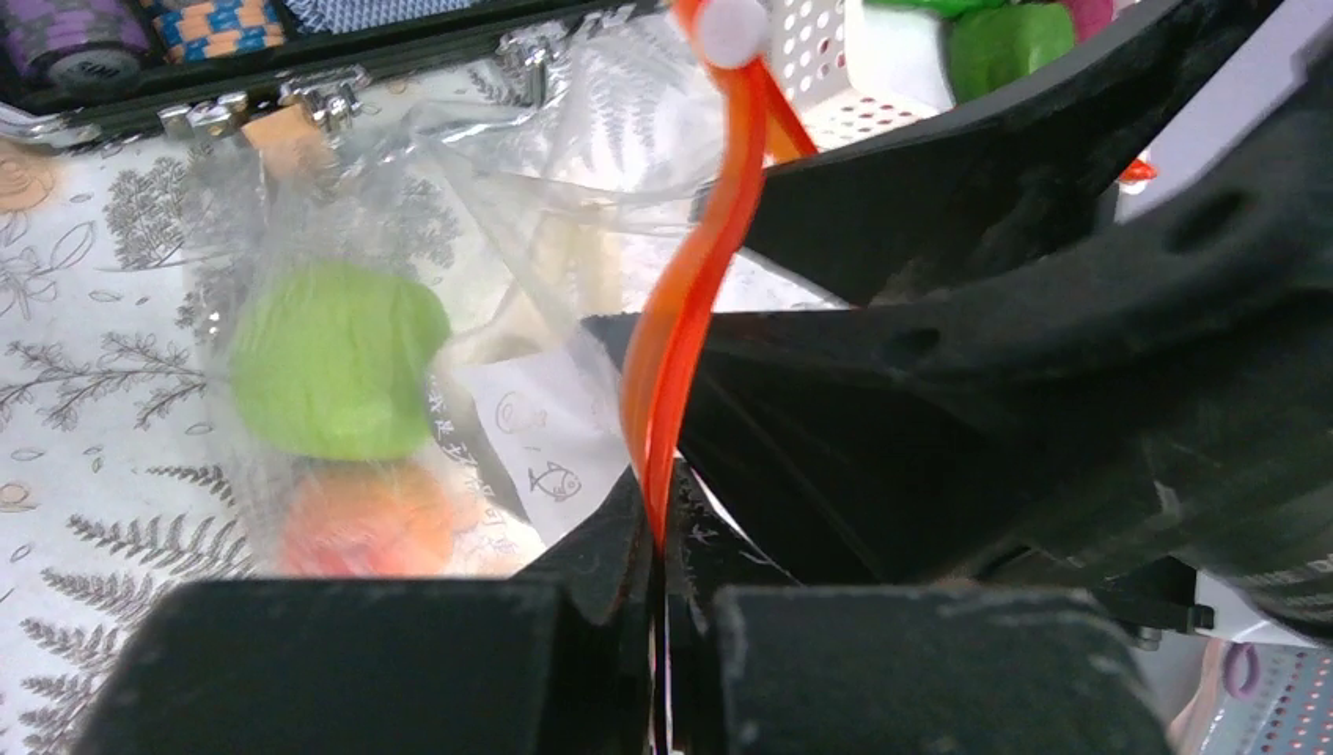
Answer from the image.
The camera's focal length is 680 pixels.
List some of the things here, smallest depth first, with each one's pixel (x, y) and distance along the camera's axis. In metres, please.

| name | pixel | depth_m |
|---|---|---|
| black case | [49, 117] | 0.220 |
| wooden block | [288, 140] | 0.264 |
| orange object | [343, 519] | 0.291 |
| white perforated basket | [813, 43] | 0.373 |

